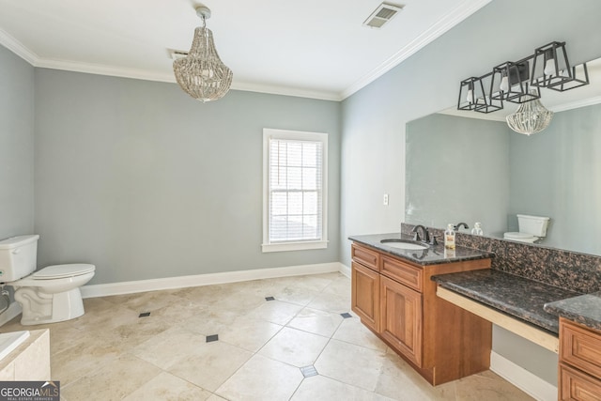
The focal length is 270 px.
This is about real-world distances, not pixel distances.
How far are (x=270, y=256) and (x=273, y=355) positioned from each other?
1.85 meters

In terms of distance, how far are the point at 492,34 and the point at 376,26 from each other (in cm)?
88

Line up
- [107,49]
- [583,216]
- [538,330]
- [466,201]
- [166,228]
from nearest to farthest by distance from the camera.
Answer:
[538,330], [583,216], [466,201], [107,49], [166,228]

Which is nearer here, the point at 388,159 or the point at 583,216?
the point at 583,216

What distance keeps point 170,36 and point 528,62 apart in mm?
2840

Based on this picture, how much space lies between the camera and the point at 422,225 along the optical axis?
97.6 inches

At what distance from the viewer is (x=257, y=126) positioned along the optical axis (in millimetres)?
3773

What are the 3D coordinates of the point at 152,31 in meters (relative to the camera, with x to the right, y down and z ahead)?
(-1.34, -1.53, 2.45)

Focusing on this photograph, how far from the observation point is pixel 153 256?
343 cm

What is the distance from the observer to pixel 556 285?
4.97 ft

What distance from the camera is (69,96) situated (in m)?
3.11

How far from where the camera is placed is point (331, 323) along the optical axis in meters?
2.61

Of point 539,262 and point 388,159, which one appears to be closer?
point 539,262

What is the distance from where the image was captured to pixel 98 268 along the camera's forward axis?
3.23 meters

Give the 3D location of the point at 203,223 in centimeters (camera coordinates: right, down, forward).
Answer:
(-129, 30, 360)

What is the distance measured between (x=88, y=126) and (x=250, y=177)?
196cm

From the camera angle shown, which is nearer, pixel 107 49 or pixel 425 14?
pixel 425 14

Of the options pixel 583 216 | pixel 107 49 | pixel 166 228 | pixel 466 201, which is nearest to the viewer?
pixel 583 216

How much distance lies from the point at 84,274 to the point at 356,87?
383cm

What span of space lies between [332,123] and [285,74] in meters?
1.07

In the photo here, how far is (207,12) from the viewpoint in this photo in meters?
2.14

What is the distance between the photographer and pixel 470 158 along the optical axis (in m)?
2.07

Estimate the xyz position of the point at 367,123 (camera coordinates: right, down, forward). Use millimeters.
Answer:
(850, -975, 3430)
